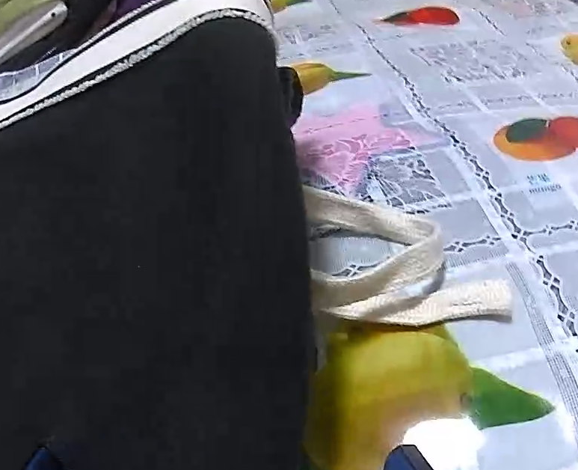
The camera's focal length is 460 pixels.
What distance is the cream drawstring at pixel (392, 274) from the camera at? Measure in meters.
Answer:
0.151 meters
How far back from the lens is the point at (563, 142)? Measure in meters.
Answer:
0.208 meters
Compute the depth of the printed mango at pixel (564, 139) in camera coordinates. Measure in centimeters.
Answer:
21.0 centimeters
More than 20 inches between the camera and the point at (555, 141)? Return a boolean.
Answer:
False
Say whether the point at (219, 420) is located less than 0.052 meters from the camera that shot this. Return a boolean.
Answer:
False
